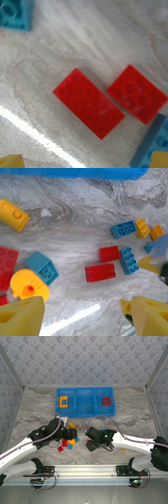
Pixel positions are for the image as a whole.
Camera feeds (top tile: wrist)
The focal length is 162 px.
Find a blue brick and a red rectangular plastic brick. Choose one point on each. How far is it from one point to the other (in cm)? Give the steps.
Blue brick: pixel (163, 146), depth ≈ 14.8 cm
Red rectangular plastic brick: pixel (89, 108), depth ≈ 14.6 cm
Difference across the image ≈ 7.7 cm
Depth difference = 14.8 - 14.6 = 0.2 cm
Straight-line distance = √(difference across the image² + depth difference²) = √(7.7² + 0.2²) = 7.7 cm
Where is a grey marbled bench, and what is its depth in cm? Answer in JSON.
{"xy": [150, 37], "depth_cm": 16.1}
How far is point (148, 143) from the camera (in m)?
0.156
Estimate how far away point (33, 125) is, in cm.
16.5
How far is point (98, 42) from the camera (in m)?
0.161
